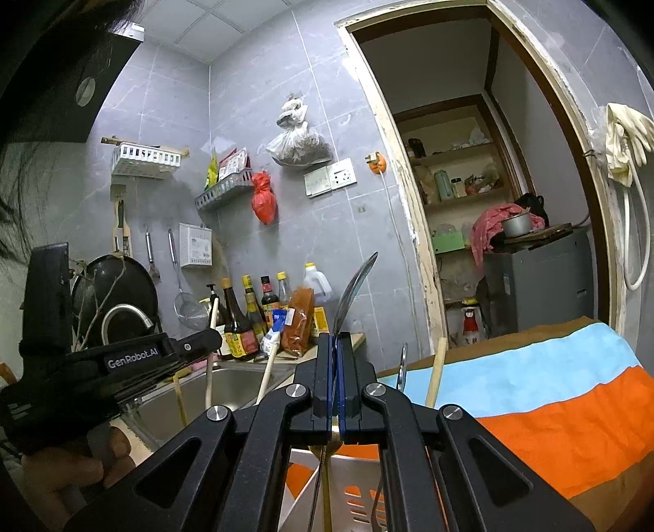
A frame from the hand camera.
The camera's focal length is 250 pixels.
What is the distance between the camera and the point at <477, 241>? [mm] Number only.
1535
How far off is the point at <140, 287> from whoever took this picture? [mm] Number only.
595
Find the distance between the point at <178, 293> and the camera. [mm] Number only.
769
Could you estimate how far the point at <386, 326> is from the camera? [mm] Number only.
751
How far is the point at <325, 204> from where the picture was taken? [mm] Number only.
784
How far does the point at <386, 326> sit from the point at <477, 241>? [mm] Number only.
1234
